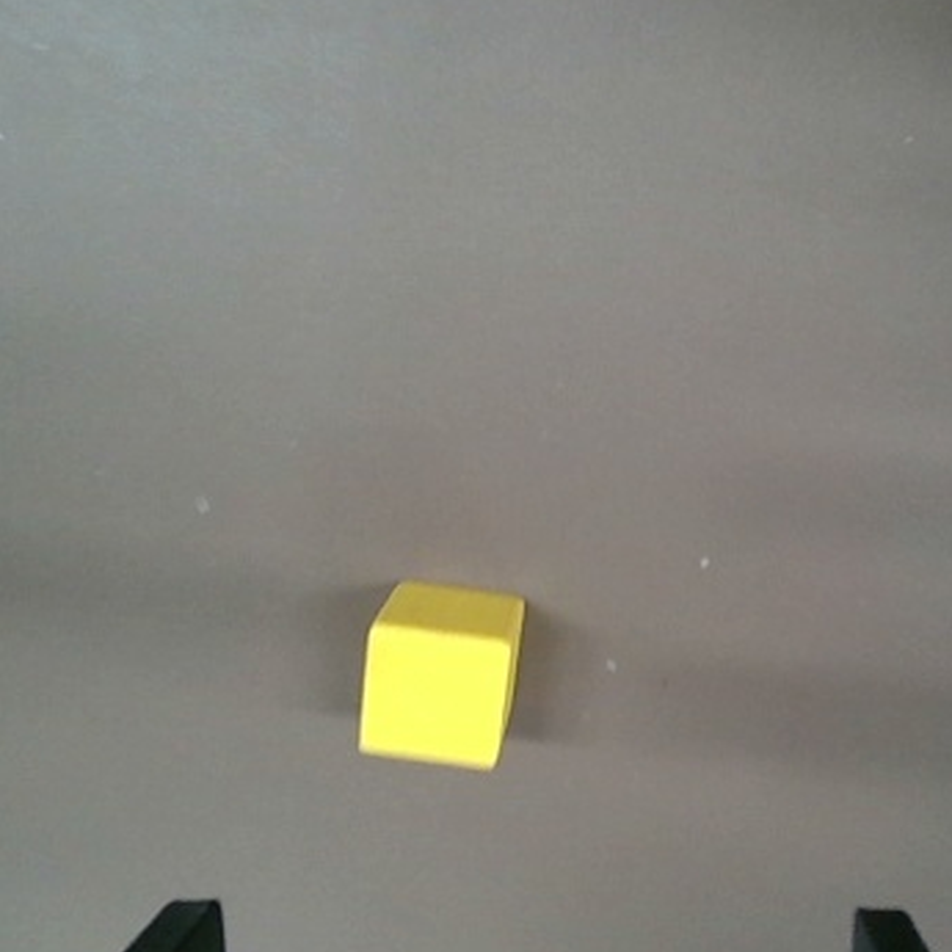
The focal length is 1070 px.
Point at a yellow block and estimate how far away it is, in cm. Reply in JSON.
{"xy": [442, 644], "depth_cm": 36.9}
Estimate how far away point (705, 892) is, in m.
0.45
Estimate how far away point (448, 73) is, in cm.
36.0
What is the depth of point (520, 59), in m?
0.36
